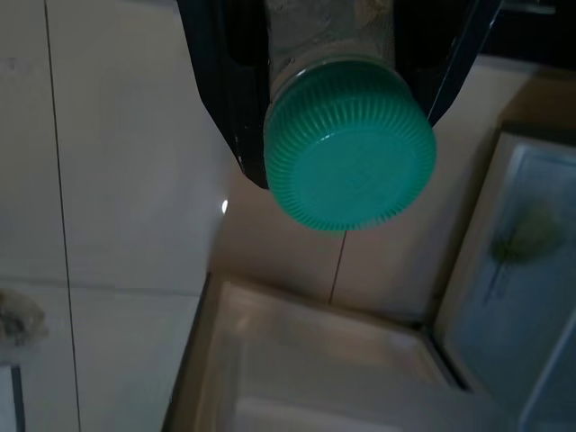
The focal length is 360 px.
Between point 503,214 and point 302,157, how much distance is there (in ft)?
2.52

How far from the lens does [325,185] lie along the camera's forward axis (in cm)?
6.9

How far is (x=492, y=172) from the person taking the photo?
727mm

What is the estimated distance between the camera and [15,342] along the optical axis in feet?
2.58

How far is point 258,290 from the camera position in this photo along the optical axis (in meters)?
0.78

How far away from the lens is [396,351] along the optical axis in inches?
31.05

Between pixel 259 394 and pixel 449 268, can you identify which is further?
pixel 449 268

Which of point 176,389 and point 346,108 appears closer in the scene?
point 346,108

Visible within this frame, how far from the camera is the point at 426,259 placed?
85.0 centimetres

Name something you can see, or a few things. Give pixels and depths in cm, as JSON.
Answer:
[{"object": "green cap", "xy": [348, 148], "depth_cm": 6.4}]

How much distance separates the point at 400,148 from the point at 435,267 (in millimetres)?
868

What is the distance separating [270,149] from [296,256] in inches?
29.98

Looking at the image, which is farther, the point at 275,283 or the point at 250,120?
the point at 275,283

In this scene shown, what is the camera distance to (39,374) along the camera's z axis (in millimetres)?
863

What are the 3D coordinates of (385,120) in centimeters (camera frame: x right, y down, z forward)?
(1.7, -1.8, 6.1)

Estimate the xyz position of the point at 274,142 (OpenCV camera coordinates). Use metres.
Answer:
(-0.003, -0.015, 0.066)

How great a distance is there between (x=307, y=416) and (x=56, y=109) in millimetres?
678

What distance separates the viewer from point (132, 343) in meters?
0.86
